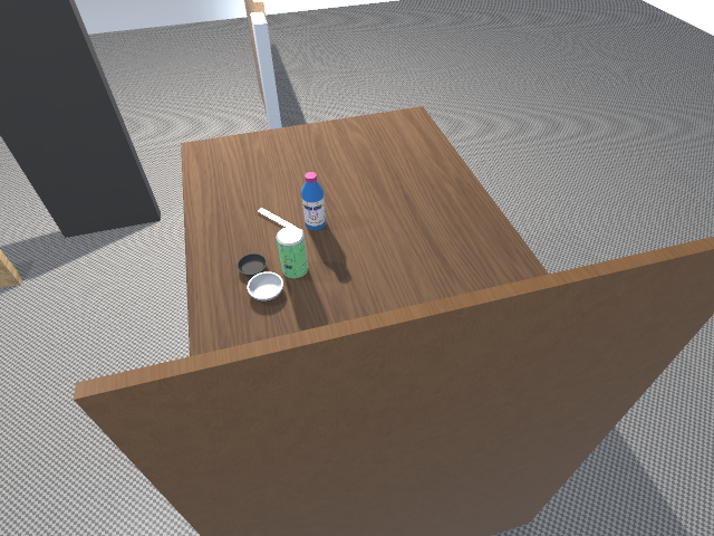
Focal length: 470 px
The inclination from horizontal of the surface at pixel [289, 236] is 0°.
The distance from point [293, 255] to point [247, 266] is 161 mm.
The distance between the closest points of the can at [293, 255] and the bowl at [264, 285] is 19 mm.
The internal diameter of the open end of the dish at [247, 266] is 69 mm.
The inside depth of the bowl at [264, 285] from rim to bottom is 17 mm.
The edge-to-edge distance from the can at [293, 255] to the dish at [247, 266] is 39 mm.
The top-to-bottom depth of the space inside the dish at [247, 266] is 12 mm.
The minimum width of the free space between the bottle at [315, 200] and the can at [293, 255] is 121 mm.
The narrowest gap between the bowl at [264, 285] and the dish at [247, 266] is 10 mm.
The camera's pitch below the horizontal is 47°.
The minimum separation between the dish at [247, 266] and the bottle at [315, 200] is 161 mm.
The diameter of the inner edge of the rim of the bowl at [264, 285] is 78 mm.
